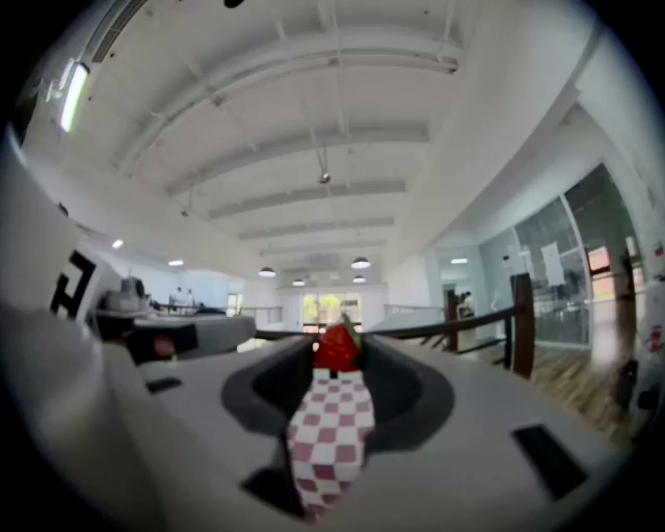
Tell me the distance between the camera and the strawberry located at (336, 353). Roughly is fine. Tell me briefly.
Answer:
Looks like 0.1 m.
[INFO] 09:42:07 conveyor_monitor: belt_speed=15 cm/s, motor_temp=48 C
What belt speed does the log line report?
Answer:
15 cm/s
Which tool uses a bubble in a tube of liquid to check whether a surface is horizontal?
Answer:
A spirit level uses a bubble in liquid to show whether a surface is horizontal.
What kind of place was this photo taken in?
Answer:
It was taken in a large, bright indoor room with white walls and a high white ceiling with beams.
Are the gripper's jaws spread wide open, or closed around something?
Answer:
Closed around something
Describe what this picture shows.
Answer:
A fisheye view from a gripper shows a red strawberry-like object with a pink-and-white checked part below it, held between dark jaws in a big white room with hanging lamps and glass panels on the right.
